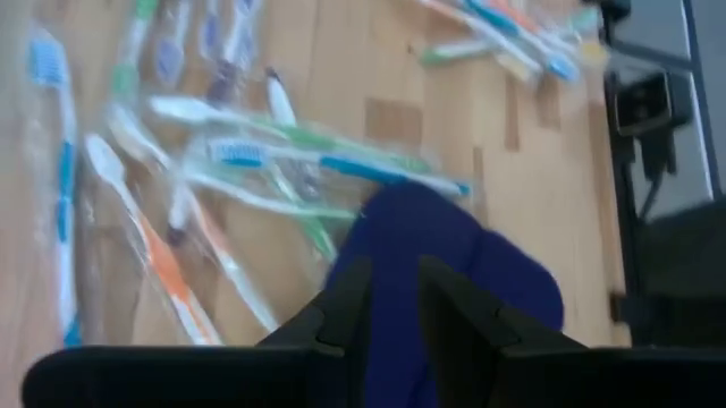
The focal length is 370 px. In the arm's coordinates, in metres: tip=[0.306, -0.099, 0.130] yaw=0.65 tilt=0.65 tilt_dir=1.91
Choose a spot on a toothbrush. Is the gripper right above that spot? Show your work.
Toothbrush: pixel (49, 68)
Where the gripper would land: (332, 292)
Error right in the image ≈ -0.181 m
Error up in the image ≈ 0.131 m
Image right, in the arm's axes = (cos(yaw), sin(yaw)) = (cos(0.65), sin(0.65)) = (0.796, 0.605)
Image up, in the arm's axes = (-sin(yaw), cos(yaw)) = (-0.605, 0.796)
Move = error right × image right + error up × image up = -0.181 × (0.796, 0.605) + 0.131 × (-0.605, 0.796) = (-0.223, -0.005) m
Target = tip + move = (0.306, -0.099) + (-0.223, -0.005) = (0.083, -0.104) m
Length of the move = √((-0.223)² + (-0.005)²) = 0.223 m
Lined up (within 0.02 m)? 0.223 ≥ 0.02, so no
